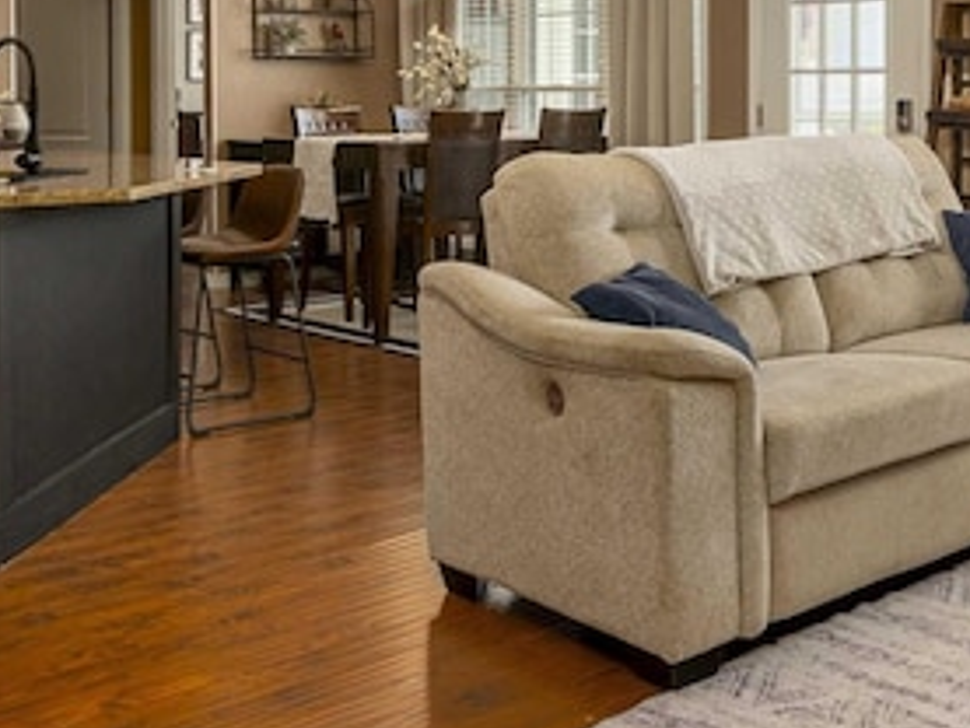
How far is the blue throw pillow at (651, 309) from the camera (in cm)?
310.9
